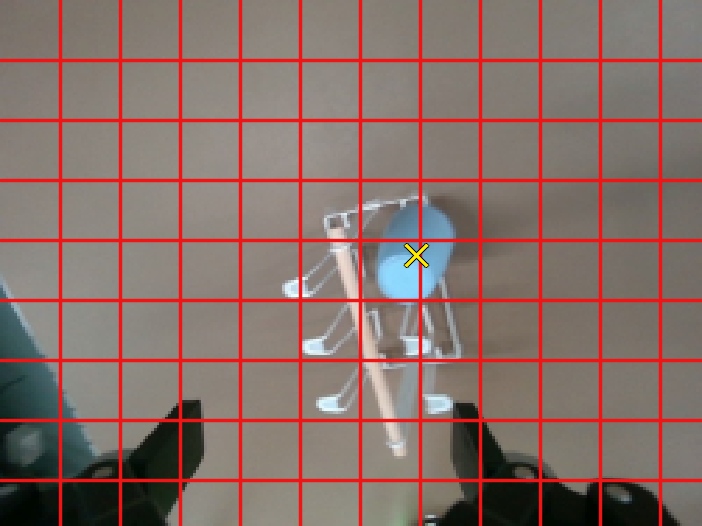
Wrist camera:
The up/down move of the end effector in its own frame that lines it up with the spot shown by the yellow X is 0.053 metres up.
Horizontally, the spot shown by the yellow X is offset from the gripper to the right.
